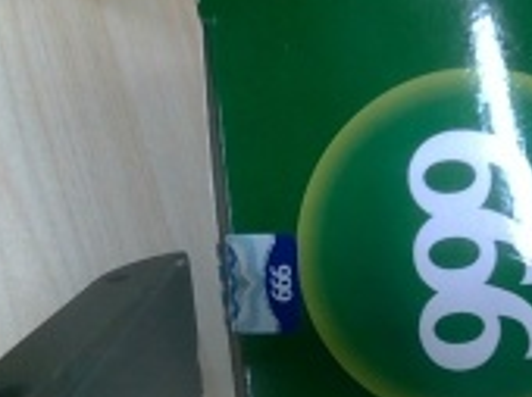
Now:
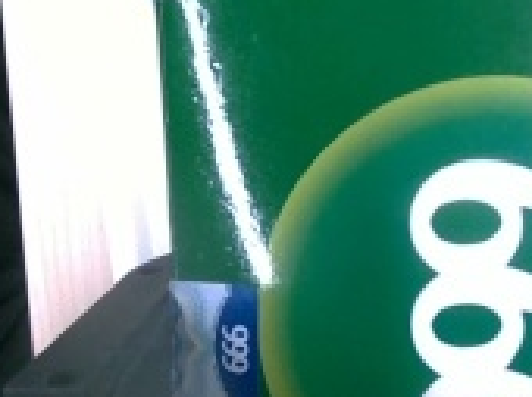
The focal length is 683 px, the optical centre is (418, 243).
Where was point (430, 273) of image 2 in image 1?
moved
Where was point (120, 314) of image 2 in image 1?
on the gripper
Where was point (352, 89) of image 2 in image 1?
moved
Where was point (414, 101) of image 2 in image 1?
moved
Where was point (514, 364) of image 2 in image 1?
moved
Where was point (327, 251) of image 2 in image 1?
moved
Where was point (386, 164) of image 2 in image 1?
moved
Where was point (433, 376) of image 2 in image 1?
moved
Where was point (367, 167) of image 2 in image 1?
moved
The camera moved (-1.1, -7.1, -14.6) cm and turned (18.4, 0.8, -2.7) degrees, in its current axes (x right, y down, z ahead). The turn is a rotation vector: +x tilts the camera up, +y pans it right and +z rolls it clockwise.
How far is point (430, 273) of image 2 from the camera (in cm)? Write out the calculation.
In image 1: it moved, so can't triangulate
Depth ≈ 7.8 cm
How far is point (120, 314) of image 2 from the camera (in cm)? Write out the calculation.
In image 1: it moves with the camera, so can't triangulate
Depth ≈ 7.8 cm
